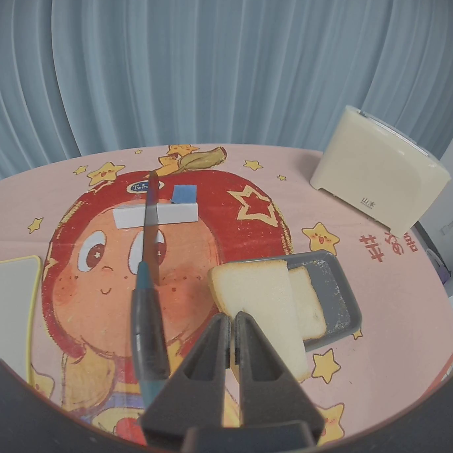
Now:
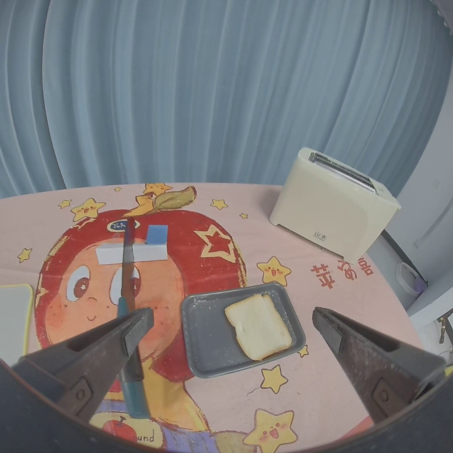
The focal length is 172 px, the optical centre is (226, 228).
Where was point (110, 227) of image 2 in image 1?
[130, 189]
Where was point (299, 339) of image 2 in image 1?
[354, 319]
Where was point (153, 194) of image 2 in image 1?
[178, 154]
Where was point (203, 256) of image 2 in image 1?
[240, 219]
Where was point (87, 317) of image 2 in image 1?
[101, 290]
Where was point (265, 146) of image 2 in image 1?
[293, 114]
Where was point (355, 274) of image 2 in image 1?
[401, 249]
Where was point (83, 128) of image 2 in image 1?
[98, 100]
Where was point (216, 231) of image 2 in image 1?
[253, 192]
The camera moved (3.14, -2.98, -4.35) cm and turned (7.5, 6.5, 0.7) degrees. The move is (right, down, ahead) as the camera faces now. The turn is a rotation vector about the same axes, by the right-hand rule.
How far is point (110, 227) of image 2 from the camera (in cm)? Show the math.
Match in image 1: (130, 189)
Lens distortion: too large to triangulate
Estimated depth ≈ 30.2 cm
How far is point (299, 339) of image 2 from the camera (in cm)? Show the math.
Match in image 1: (354, 319)
Lens distortion: too large to triangulate
Estimated depth ≈ 20.3 cm
